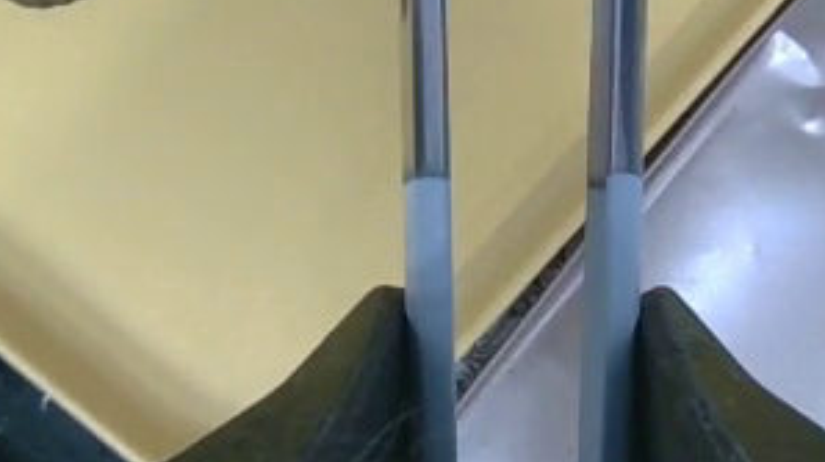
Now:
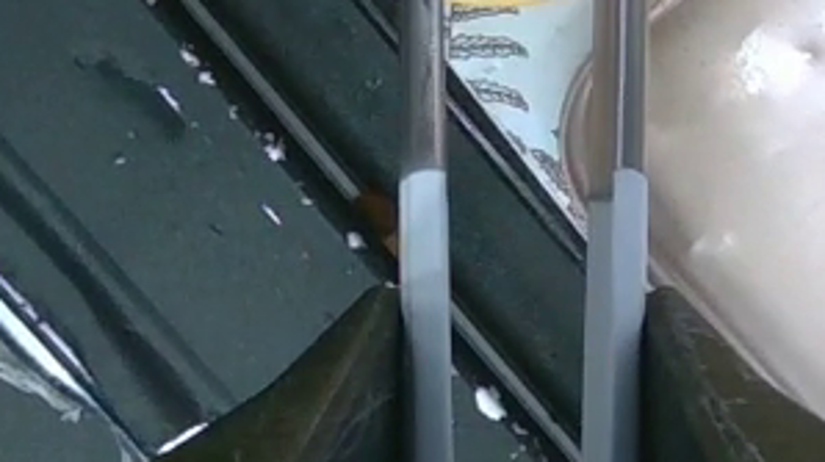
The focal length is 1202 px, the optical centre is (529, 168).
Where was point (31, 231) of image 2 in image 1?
out of view
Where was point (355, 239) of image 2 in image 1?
out of view
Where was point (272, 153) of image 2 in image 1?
out of view
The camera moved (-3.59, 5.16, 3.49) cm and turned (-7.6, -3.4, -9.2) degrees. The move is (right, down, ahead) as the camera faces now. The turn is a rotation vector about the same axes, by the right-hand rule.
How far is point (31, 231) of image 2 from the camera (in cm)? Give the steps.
Same point in image 1: out of view, so can't triangulate
Estimated depth ≈ 22.8 cm
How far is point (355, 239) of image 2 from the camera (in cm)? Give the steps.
Same point in image 1: out of view, so can't triangulate
Estimated depth ≈ 22.7 cm
